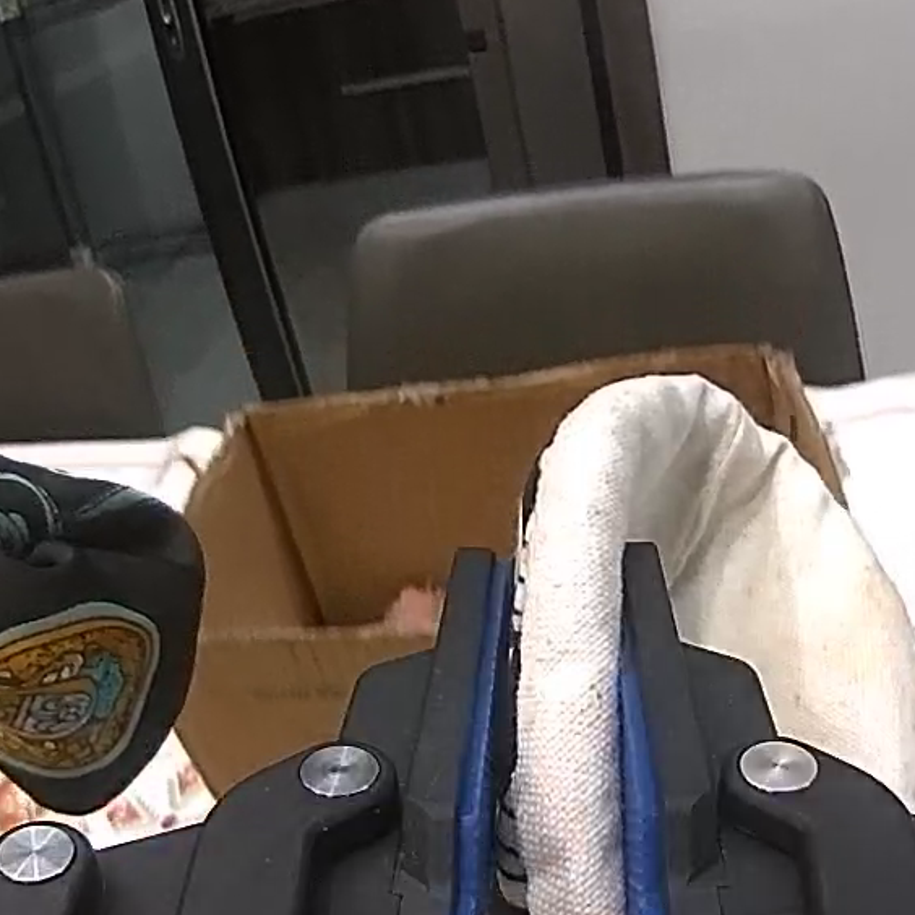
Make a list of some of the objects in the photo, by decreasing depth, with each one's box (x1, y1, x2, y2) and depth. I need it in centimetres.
- gray leather chair: [347, 172, 863, 388]; 72.4 cm
- cardboard box: [177, 346, 842, 790]; 43.4 cm

